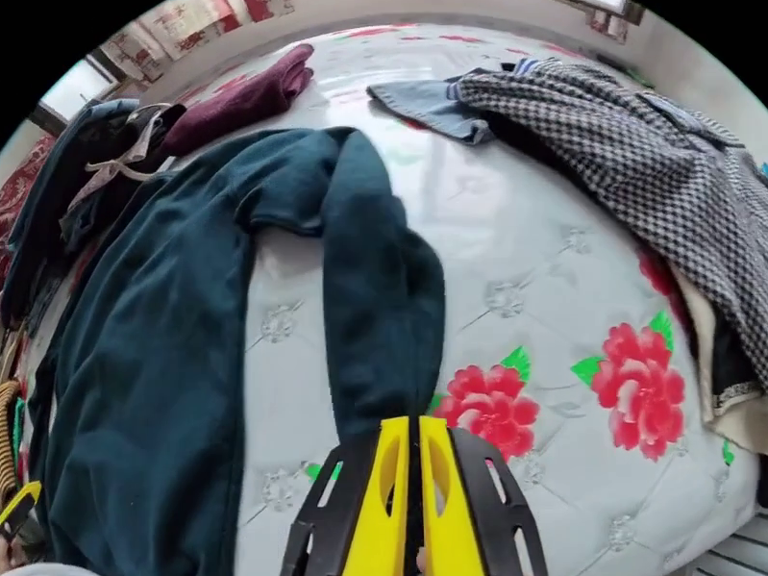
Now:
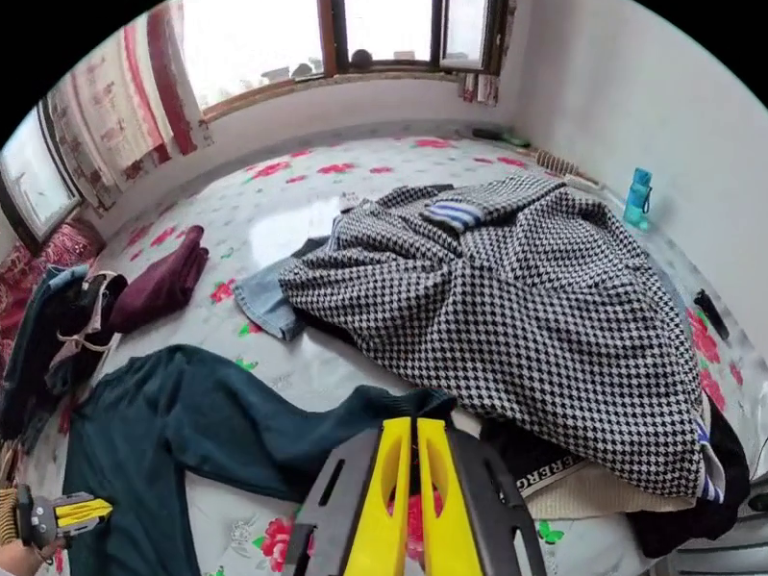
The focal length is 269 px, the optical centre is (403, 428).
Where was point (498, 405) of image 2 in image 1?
[731, 301]
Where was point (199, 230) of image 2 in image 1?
[307, 48]
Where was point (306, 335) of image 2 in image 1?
[495, 147]
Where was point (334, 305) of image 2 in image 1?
[563, 122]
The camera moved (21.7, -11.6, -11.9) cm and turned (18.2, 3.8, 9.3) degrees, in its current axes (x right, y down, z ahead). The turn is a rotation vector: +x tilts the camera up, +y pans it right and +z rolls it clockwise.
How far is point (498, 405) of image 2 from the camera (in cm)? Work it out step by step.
Same point in image 1: (731, 301)
Lens distortion: too large to triangulate
Estimated depth ~ 32.2 cm
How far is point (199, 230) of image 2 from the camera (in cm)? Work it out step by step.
Same point in image 1: (307, 48)
Lens distortion: too large to triangulate
Estimated depth ~ 47.1 cm
